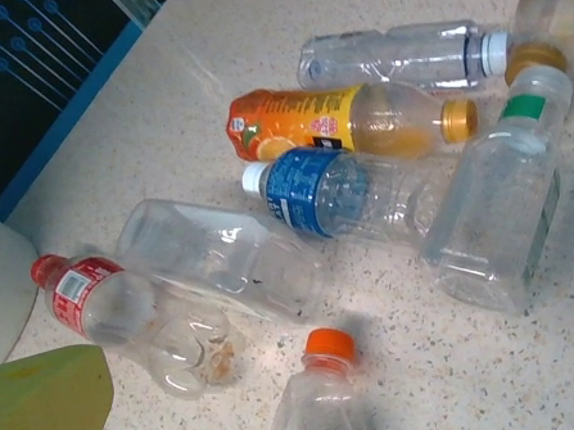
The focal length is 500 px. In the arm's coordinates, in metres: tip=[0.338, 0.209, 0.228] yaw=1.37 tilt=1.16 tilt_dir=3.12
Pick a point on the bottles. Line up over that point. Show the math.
Bottles: pixel (394, 54)
Going straight down, the gripper lands: below the picture
Error right in the picture: about -0.030 m
Error up in the picture: about 0.303 m
Picture right, in the arm's axes = (cos(yaw), sin(yaw)) = (cos(1.37), sin(1.37)) = (0.199, 0.980)
Picture up, in the arm's axes = (-sin(yaw), cos(yaw)) = (-0.980, 0.199)
Move = error right * picture right + error up * picture up = -0.030 * (0.199, 0.980) + 0.303 * (-0.980, 0.199) = (-0.303, 0.031) m
Goal = tip + move = (0.338, 0.209) + (-0.303, 0.031) = (0.035, 0.240) m
Length of the move = sqrt((-0.303)^2 + 0.031^2) = 0.305 m
Lined up before the move (within 0.02 m)? 0.305 >= 0.02, so no
